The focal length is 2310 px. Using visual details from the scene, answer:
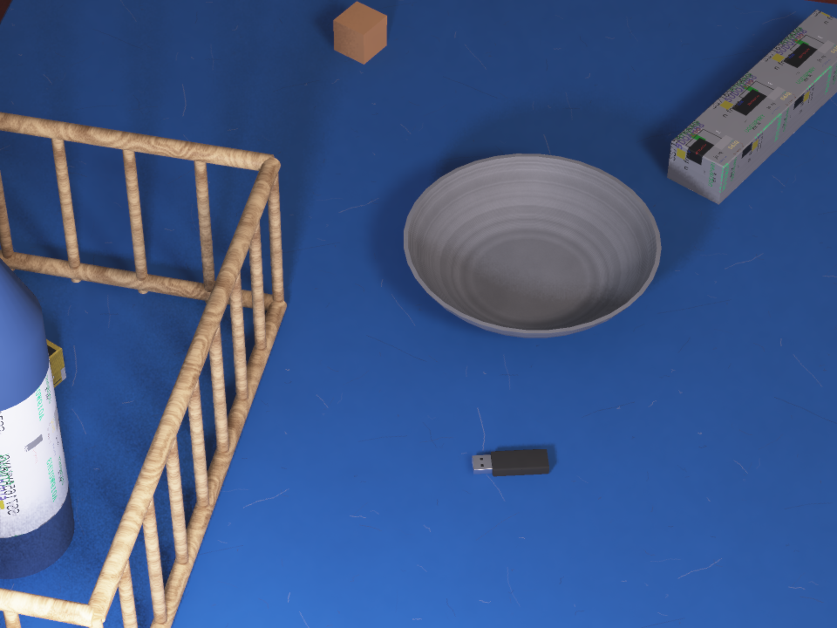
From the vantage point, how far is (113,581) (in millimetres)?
1228

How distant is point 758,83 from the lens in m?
1.675

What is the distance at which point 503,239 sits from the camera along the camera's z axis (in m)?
1.606

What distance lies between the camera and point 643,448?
148.0 centimetres

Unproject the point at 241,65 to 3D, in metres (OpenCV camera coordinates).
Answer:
(-0.133, -0.187, 1.740)

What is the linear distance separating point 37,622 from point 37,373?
0.558 feet

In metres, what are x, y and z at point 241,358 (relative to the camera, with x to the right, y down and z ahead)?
(-0.111, 0.028, 1.458)

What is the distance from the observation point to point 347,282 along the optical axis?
1.582 meters

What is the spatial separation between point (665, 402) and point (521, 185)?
0.204 meters

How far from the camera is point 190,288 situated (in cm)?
155.8

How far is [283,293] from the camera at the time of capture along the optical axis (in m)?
1.549

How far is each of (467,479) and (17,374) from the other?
12.46 inches

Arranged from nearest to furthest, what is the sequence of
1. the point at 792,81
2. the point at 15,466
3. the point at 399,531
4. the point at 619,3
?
1. the point at 15,466
2. the point at 399,531
3. the point at 792,81
4. the point at 619,3

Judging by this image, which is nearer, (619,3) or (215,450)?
(215,450)

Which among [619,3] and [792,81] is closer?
[792,81]

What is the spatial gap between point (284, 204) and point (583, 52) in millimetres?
278

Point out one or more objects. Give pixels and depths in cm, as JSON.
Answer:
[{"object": "box", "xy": [758, 112], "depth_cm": 165.3}, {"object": "USB stick", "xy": [512, 462], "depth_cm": 146.1}]

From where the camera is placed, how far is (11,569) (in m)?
1.396
